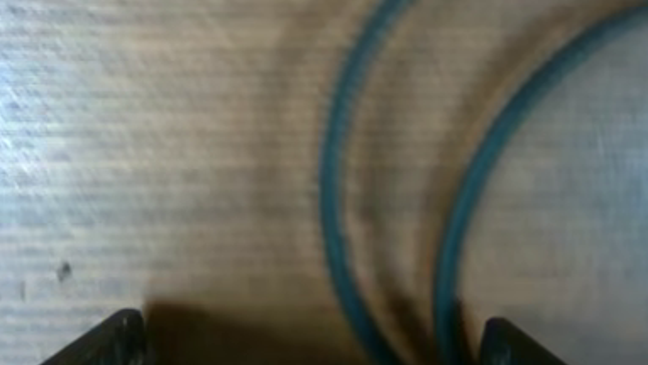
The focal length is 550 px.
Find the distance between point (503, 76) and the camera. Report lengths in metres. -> ~0.099 metres
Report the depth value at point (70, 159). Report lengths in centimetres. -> ~9.8 centimetres
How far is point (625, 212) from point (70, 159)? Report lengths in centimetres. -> ~10.3 centimetres
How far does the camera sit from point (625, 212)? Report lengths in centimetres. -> ~10.4 centimetres
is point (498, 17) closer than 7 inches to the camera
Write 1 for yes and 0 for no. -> 1
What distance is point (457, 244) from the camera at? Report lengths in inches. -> ~4.1 inches
